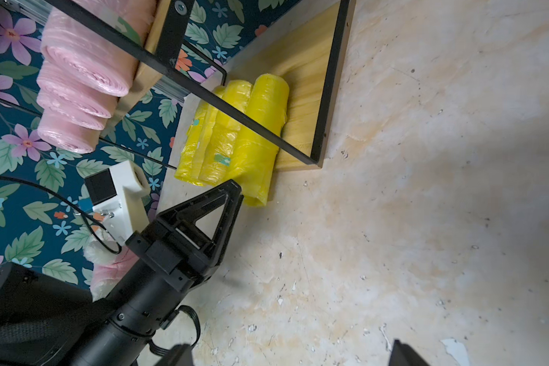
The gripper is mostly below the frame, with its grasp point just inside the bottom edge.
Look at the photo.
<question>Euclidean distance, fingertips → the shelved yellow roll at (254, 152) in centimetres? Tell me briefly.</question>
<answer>roughly 23.2 cm</answer>
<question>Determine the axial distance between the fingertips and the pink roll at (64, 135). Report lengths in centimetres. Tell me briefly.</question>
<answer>20.9 cm from the fingertips.</answer>
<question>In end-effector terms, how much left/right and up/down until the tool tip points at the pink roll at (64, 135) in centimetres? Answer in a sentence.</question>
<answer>It needs 23.3 cm left and 3.6 cm up.</answer>
